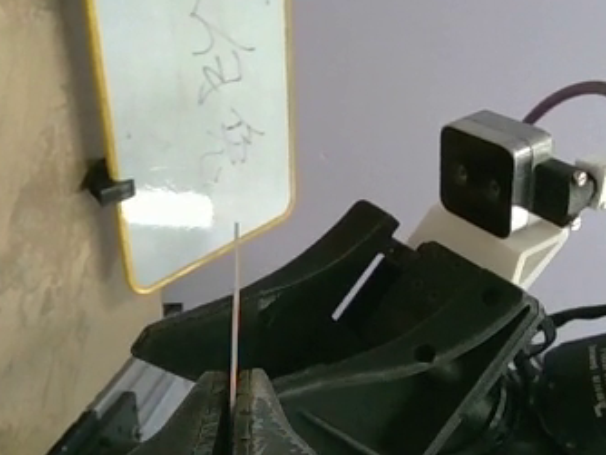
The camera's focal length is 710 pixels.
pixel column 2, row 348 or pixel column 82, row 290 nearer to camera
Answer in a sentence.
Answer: Of pixel column 2, row 348 and pixel column 82, row 290, the lower depth value goes to pixel column 2, row 348.
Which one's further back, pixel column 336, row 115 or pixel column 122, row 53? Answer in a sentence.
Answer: Of pixel column 336, row 115 and pixel column 122, row 53, the one with the larger depth is pixel column 336, row 115.
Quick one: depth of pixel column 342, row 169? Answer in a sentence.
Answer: Looking through the camera, pixel column 342, row 169 is about 73.3cm away.
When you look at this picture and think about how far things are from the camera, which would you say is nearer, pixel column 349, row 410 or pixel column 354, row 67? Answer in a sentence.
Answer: Pixel column 349, row 410 and pixel column 354, row 67 differ in depth, and the closer of them is pixel column 349, row 410.
